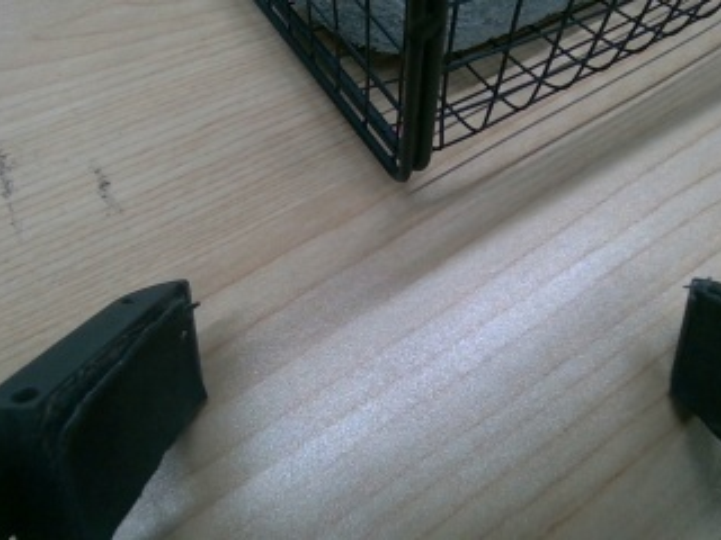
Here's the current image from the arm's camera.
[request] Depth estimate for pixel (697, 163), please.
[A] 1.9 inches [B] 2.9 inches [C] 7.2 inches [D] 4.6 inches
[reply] [D] 4.6 inches
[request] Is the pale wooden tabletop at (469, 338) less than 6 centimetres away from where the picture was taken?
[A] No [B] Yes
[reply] [A] No
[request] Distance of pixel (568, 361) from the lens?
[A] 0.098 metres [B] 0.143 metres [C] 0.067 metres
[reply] [A] 0.098 metres
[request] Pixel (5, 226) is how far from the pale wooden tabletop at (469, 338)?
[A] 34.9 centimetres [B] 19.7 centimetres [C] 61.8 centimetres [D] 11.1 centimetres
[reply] [D] 11.1 centimetres
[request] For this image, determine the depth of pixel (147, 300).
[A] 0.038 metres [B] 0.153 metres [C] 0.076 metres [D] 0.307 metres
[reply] [C] 0.076 metres
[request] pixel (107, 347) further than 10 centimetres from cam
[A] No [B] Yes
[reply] [A] No
